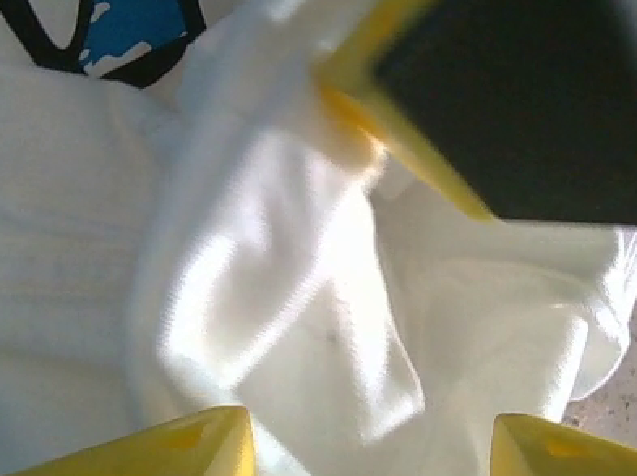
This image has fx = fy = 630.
(1) In this picture, how far from the camera is the spot at pixel (328, 94)?
Solution: 114 mm
(2) Distance of the spot at pixel (320, 237) relative to the spot at pixel (470, 36)?
Solution: 55 mm
(3) Is the gap between the camera and the spot at pixel (574, 70) smaller than 30 mm?
Solution: no
(4) Measure how far the spot at pixel (328, 94) and the spot at pixel (574, 70) are from each other.
Solution: 54 mm
(5) how far away is the spot at pixel (470, 36) from the camera in this shot
Solution: 69 mm
(6) Depth to the spot at pixel (171, 191), please.
Solution: 111 mm
